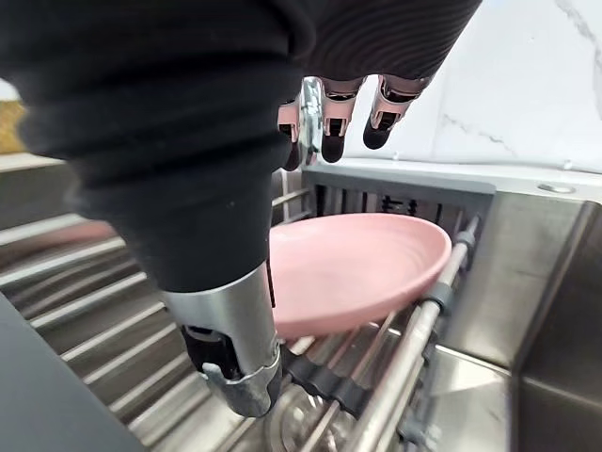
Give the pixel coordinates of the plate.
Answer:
(366,268)

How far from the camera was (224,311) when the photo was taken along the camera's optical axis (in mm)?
61

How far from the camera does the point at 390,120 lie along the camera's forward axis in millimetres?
156

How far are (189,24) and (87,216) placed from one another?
35 mm

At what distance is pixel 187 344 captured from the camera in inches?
2.72

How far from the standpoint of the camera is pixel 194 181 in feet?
0.148

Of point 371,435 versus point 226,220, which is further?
point 371,435

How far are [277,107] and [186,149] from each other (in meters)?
0.019

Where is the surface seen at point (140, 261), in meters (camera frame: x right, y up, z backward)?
(-0.030, -0.005, -0.056)

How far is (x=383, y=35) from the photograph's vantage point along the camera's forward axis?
0.064 m

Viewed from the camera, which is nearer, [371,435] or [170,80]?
[170,80]

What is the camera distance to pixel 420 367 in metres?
0.123

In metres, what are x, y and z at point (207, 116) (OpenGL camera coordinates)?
(-0.013, 0.019, -0.043)

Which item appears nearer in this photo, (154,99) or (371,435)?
(154,99)

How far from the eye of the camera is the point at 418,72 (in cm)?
8.2

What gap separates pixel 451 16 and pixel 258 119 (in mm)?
50

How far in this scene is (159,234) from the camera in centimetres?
4.9

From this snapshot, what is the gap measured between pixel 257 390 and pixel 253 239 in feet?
0.146
